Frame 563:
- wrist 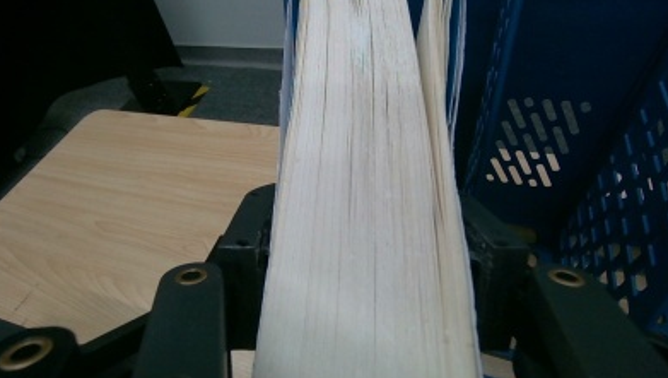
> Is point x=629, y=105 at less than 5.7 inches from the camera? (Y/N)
N
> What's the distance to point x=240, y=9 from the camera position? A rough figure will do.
Approximately 58 inches
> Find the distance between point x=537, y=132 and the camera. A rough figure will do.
Approximately 10 inches
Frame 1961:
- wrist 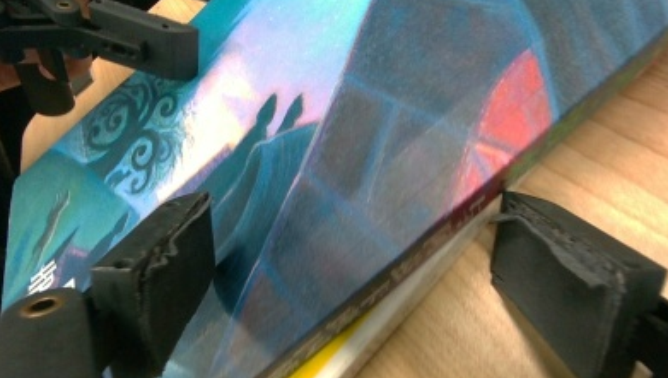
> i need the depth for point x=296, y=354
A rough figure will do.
Approximately 4 inches
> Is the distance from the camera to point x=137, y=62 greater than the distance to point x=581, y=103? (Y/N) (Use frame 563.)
Y
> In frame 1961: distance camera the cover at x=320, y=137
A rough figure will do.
Approximately 4 inches
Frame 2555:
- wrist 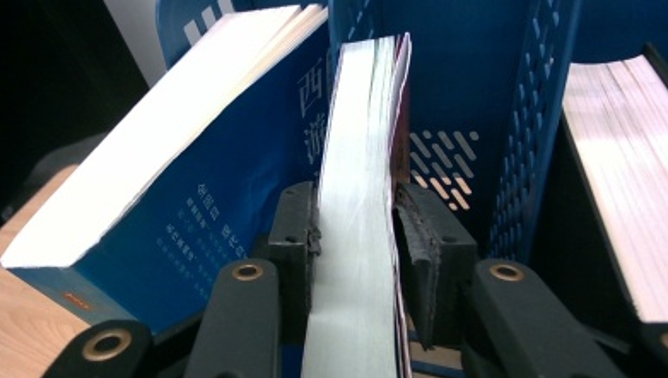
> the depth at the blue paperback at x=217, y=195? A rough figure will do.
Approximately 6 inches
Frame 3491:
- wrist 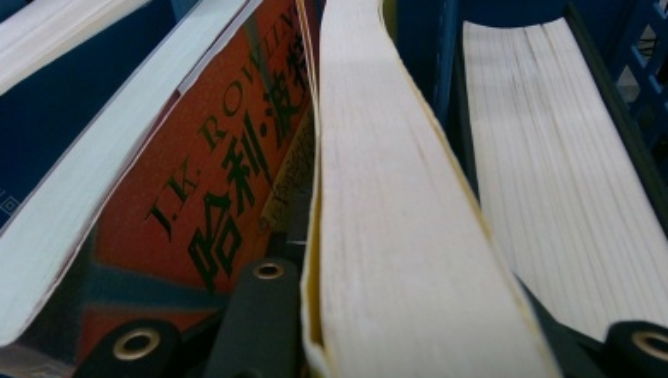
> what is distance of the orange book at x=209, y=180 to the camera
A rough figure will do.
Approximately 4 inches
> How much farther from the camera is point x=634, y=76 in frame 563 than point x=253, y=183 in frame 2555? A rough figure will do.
2 inches
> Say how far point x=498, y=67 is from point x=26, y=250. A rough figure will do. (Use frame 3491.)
Approximately 6 inches
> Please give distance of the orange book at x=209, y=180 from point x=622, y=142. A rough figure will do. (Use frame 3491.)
Approximately 4 inches
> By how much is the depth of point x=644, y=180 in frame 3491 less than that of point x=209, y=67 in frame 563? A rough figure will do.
63 inches
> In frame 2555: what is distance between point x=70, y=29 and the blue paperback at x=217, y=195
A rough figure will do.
Approximately 59 inches
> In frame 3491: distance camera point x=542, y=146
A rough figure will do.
Approximately 4 inches
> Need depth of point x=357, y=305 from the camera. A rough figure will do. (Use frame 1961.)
Approximately 3 inches
